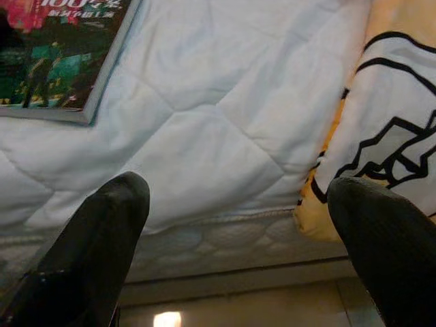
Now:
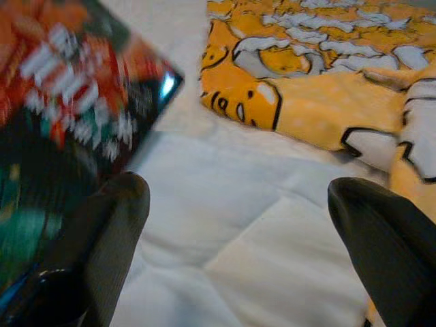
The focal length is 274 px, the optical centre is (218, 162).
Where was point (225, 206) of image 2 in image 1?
[231, 13]
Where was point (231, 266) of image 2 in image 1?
[240, 52]
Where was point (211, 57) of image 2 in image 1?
out of view
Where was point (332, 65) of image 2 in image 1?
out of view
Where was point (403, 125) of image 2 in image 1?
out of view
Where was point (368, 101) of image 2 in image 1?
out of view
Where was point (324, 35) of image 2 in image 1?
out of view
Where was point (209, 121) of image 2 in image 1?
out of view
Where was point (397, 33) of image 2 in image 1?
out of view
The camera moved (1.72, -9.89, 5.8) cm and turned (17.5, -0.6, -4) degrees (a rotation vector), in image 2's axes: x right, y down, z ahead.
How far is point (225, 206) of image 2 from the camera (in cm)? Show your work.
Match in image 1: (231, 13)
Lens distortion: small
Corrected for the turn = (231, 13) rotated by (-17.5, 0.6, 4) degrees = (239, 110)
Disparity in y = 110 − 206 = -96 px
Pixels from centre = 110 − 162 = -52 px
Depth = (focal length × move down − pixels from centre × move ahead) / disparity = (274 × (-9.89) − (-52) × 5.8) / (-96) = (-2709.86 − (-301.6)) / (-96) = -2408.26 / (-96) = 25.1 cm
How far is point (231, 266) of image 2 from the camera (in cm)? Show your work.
Match in image 1: (240, 52)
Lens distortion: small
Corrected for the turn = (240, 52) rotated by (-17.5, 0.6, 4) degrees = (246, 143)
Disparity in y = 143 − 266 = -123 px
Pixels from centre = 143 − 162 = -19 px
Depth = (focal length × move down − pixels from centre × move ahead) / disparity = (274 × (-9.89) − (-19) × 5.8) / (-123) = (-2709.86 − (-110.2)) / (-123) = -2599.66 / (-123) = 21.1 cm
